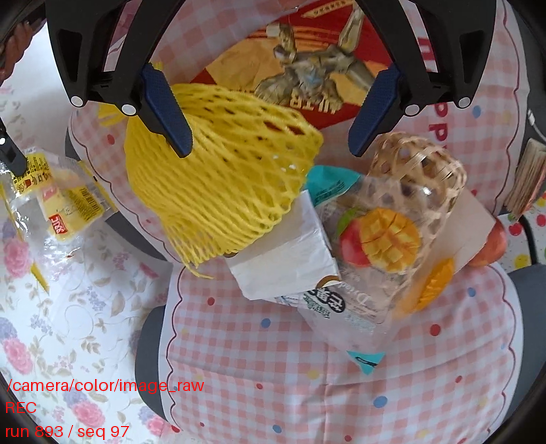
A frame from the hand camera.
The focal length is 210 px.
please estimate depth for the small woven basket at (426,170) 8.9 cm
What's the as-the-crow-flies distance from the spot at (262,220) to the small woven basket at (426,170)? 10.5 cm
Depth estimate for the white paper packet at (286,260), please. 15.8 cm
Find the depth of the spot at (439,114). 11.5 cm
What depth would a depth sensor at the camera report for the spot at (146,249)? 36.8 cm
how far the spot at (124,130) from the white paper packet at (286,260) 22.3 cm
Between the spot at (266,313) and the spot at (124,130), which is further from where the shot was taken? the spot at (266,313)
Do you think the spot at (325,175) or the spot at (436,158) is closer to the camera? the spot at (436,158)
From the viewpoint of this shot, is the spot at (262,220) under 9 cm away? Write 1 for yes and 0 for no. 0
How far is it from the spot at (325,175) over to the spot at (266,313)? 21.7 cm
